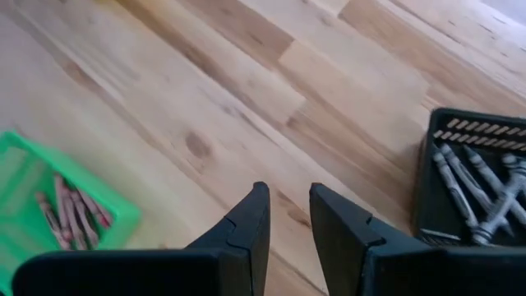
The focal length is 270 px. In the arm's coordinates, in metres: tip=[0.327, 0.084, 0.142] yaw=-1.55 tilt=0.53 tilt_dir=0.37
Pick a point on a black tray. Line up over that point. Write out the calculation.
Black tray: pixel (436, 210)
Where the gripper would land: (311, 188)
Offset right in the picture: about 0.111 m
Offset up in the picture: about -0.019 m
Picture right, in the arm's axes = (cos(yaw), sin(yaw)) = (cos(-1.55), sin(-1.55)) = (0.021, -1.000)
Picture up, in the arm's axes = (-sin(yaw), cos(yaw)) = (1.000, 0.021)
Move = offset right * picture right + offset up * picture up = 0.111 * (0.021, -1.000) + (-0.019) * (1.000, 0.021) = (-0.017, -0.111) m
New position = tip + move = (0.327, 0.084) + (-0.017, -0.111) = (0.310, -0.027) m
Length of the move = sqrt((-0.017)^2 + (-0.111)^2) = 0.112 m
Already lined up (within 0.02 m)? 0.112 >= 0.02, so no
